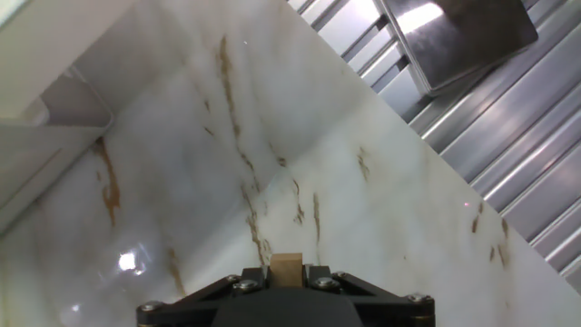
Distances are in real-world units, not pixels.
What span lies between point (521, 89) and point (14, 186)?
1.526 ft

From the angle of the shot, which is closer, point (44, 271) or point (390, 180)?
point (390, 180)

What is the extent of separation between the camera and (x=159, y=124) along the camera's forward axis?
0.396 m

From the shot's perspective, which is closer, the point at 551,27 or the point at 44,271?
the point at 551,27

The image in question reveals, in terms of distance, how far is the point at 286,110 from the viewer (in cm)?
38.7

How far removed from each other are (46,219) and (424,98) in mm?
386

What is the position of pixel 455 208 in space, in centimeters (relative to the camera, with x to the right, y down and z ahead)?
(15.0, 4.5, 38.2)

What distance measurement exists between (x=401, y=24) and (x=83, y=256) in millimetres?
377

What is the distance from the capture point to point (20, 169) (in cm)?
34.6

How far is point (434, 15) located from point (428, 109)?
0.082m

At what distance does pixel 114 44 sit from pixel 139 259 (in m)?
0.210

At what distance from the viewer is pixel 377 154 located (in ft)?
1.259

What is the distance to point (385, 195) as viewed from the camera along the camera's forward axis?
1.266 feet

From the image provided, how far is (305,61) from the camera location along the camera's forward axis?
1.255 feet

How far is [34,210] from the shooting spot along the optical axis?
16.21 inches

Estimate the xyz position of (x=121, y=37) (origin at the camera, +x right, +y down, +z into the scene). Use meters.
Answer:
(-0.164, -0.116, 0.392)

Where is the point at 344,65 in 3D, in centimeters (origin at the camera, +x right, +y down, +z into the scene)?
(4.7, -8.7, 38.0)

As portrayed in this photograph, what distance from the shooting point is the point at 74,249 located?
1.350ft

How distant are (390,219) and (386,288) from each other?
0.066m

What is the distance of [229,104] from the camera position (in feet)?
1.280
